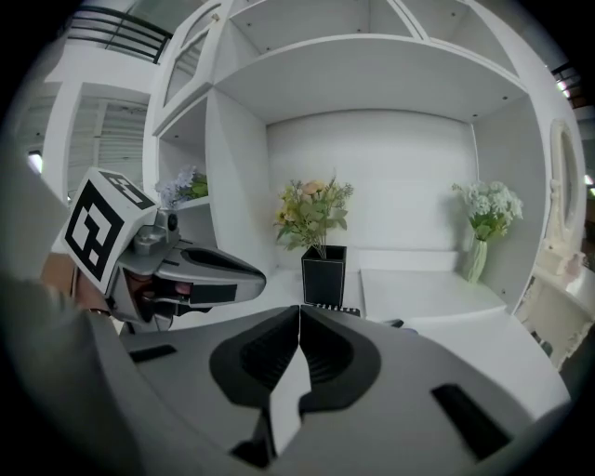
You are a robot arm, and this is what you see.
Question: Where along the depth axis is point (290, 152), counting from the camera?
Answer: Point (290, 152) sits about 406 millimeters away.

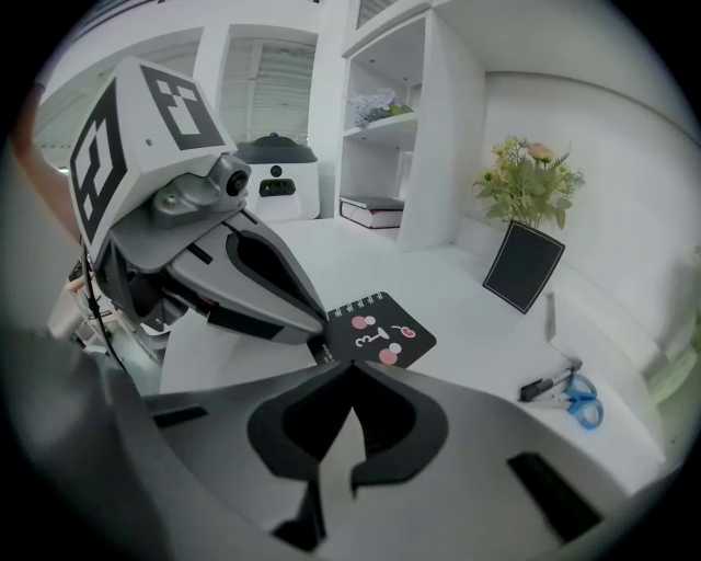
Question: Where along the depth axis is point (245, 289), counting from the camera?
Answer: Point (245, 289) sits about 78 millimeters away.

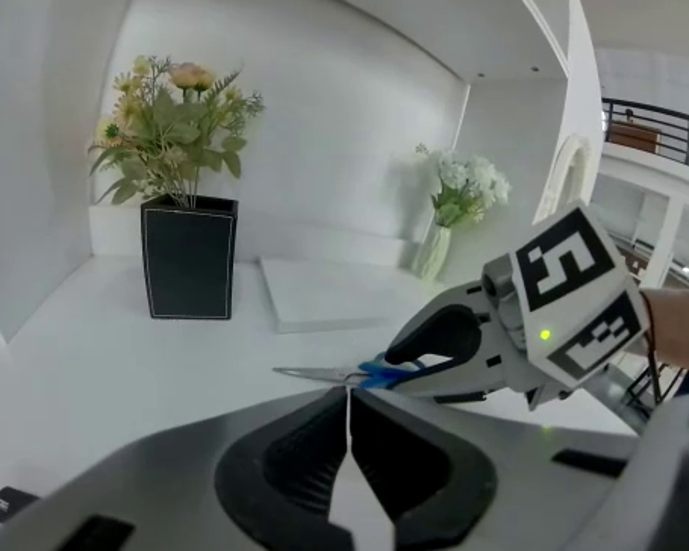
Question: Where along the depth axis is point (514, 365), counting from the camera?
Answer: Point (514, 365) sits about 121 millimeters away.

